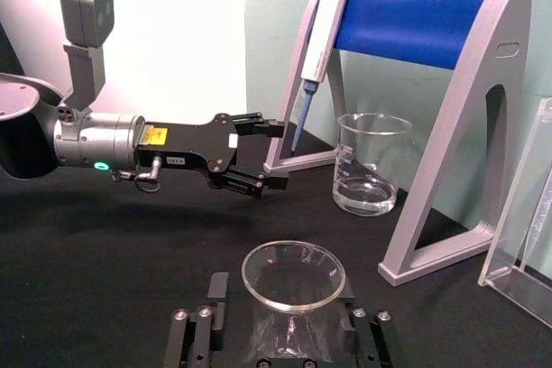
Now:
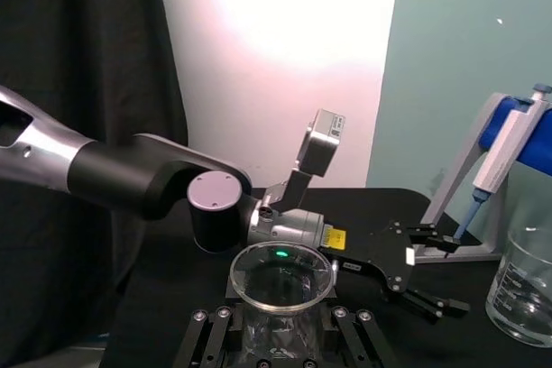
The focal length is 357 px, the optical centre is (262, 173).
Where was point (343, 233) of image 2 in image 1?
[164, 130]
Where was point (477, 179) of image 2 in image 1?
[303, 71]
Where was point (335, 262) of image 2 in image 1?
[156, 159]
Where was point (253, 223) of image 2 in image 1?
[58, 131]
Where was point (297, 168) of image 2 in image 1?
[68, 42]
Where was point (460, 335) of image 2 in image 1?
[309, 221]
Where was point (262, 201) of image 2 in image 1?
[60, 103]
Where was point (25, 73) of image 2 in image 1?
out of view
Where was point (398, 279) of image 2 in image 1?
[219, 161]
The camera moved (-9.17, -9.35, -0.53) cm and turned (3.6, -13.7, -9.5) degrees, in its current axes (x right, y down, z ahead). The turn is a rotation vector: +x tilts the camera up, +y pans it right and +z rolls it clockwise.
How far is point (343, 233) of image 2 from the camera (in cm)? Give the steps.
Same point in image 1: (164, 130)
Lens distortion: small
With the camera's turn undone = (164, 130) rotated by (-3.6, 13.7, 9.5) degrees = (258, 146)
Parallax in y = 146 - 233 = -87 px
Pixels from centre = 146 - 173 = -27 px
Depth = (focal length × move down - pixels from centre × move ahead) / parallax = (357 × (-9.35) - (-27) × (-0.53)) / (-87) = (-3337.95 - 14.31) / (-87) = -3352.26 / (-87) = 38.5 cm
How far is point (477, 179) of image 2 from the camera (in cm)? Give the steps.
Same point in image 1: (303, 71)
Lens distortion: small
With the camera's turn undone = (303, 71) rotated by (-3.6, 13.7, 9.5) degrees = (408, 105)
Parallax in y = 105 - 179 = -74 px
Pixels from centre = 105 - 173 = -68 px
Depth = (focal length × move down - pixels from centre × move ahead) / parallax = (357 × (-9.35) - (-68) × (-0.53)) / (-74) = (-3337.95 - 36.04) / (-74) = -3373.99 / (-74) = 45.6 cm
